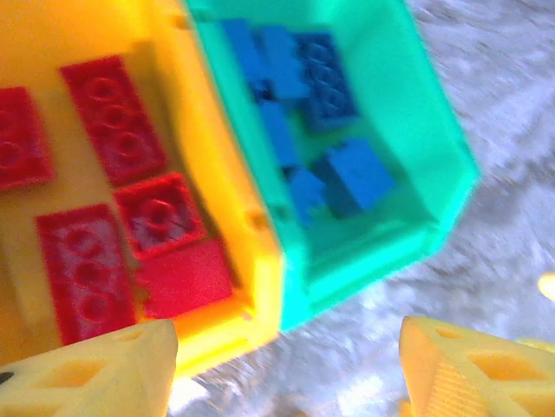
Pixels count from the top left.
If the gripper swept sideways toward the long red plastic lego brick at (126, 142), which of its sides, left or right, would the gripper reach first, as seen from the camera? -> Right.
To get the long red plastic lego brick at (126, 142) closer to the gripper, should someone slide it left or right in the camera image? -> Right.
